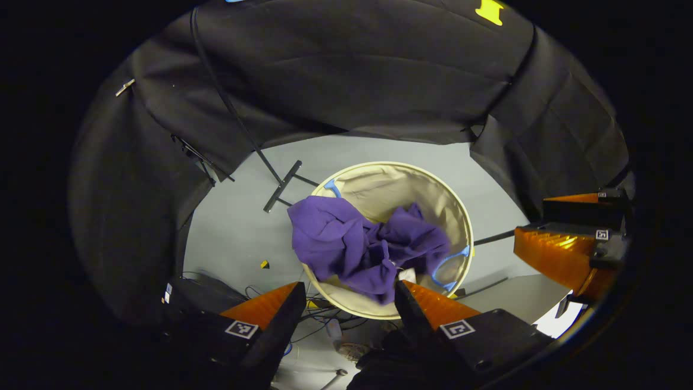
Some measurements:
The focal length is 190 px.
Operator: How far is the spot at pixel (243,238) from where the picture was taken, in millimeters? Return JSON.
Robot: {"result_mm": 798}
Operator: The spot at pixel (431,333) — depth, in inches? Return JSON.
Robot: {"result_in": 2.6}
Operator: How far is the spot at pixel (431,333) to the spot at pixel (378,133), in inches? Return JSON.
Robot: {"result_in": 39.0}
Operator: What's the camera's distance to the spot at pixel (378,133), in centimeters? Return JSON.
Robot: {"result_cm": 94.1}
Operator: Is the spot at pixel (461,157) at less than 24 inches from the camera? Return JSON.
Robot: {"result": false}
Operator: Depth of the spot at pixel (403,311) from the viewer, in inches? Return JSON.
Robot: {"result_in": 4.3}
